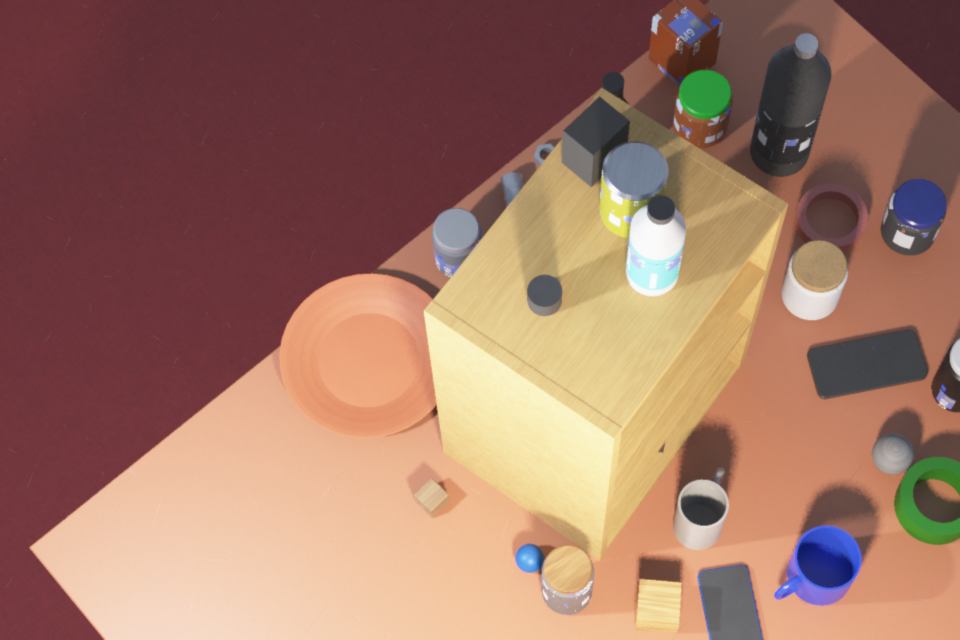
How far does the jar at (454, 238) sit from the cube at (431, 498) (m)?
I'd say 0.4m.
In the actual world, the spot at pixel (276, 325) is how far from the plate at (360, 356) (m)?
It comes to 0.8m.
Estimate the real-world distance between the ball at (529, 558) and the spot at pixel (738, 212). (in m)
It's about 0.6m.
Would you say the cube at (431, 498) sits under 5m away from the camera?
yes
